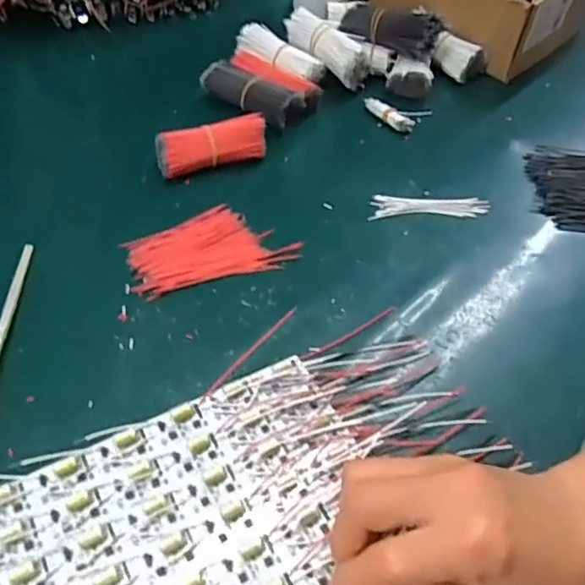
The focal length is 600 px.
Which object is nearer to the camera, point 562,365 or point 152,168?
point 562,365

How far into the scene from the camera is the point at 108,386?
37.3 centimetres

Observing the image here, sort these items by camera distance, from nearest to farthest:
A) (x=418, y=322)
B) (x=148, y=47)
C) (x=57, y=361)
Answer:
1. (x=57, y=361)
2. (x=418, y=322)
3. (x=148, y=47)

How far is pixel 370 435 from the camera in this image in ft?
1.177

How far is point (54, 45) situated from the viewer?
0.601 meters

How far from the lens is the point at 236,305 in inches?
16.53

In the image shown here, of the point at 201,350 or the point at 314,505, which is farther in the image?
the point at 201,350

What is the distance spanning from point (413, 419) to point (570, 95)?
495 millimetres

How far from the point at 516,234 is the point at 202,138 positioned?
0.875ft

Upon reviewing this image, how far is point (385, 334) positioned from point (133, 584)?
21.8 centimetres

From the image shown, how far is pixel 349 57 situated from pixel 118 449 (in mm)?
408

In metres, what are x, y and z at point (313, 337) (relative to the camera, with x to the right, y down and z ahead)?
(0.014, 0.031, 0.408)

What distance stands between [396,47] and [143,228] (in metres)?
0.312

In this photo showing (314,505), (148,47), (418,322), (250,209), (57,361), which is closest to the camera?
(314,505)

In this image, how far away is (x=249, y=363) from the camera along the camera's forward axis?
0.388 m

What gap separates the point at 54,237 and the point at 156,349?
0.421ft

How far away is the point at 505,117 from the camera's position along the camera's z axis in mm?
585

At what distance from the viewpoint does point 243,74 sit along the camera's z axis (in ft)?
1.785

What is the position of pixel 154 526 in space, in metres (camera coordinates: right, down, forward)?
(-0.074, 0.125, 0.319)

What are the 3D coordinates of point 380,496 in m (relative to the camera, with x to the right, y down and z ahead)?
(0.040, 0.092, 0.270)

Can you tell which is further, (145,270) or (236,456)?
(145,270)

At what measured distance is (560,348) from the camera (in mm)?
420

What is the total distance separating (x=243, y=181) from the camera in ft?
1.637
